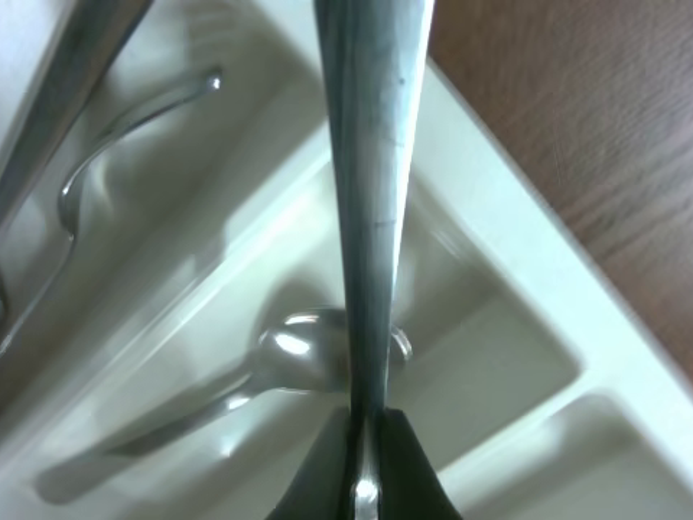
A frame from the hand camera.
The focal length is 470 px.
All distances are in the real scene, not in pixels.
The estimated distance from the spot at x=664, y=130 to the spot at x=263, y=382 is 172 millimetres.
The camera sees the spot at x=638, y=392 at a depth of 135 millimetres.
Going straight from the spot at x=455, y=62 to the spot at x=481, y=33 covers 11 millimetres.
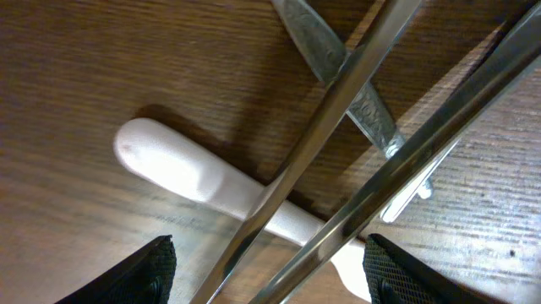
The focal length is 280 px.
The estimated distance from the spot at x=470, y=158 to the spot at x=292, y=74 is 65 millimetres.
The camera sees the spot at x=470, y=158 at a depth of 90 millimetres.
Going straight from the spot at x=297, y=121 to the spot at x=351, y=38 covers 31 millimetres.
